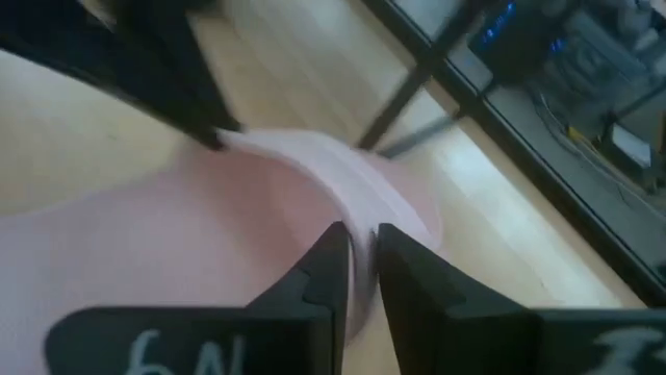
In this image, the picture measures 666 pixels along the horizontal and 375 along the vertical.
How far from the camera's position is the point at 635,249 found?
0.32 m

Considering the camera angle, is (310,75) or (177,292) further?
(310,75)

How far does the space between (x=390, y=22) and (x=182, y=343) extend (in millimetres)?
417

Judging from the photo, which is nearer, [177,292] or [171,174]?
[177,292]

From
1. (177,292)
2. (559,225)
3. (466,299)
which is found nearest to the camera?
(466,299)

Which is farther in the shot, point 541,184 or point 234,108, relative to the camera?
point 541,184

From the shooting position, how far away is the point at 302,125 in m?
0.25

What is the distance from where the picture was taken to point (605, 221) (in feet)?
1.06

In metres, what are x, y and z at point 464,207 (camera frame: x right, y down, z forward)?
(0.110, 0.017, 0.281)

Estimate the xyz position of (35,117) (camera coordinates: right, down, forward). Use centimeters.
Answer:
(-15.8, -3.7, 17.9)

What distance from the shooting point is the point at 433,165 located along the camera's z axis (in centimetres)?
29.4

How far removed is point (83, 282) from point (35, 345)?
0.03 m

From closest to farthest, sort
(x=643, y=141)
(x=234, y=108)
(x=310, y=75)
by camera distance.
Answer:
(x=234, y=108)
(x=310, y=75)
(x=643, y=141)

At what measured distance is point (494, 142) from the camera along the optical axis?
1.154ft

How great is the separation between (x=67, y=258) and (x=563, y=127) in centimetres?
286.5

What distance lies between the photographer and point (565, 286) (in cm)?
28.1

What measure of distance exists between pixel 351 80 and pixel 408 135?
7.2 centimetres

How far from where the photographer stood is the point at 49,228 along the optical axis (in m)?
0.15

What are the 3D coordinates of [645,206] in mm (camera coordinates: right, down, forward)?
(2088, 133, 2228)

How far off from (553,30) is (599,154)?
0.92 m

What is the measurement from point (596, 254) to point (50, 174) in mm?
433

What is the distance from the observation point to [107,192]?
17.4cm

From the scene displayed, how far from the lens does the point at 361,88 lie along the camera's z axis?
308mm
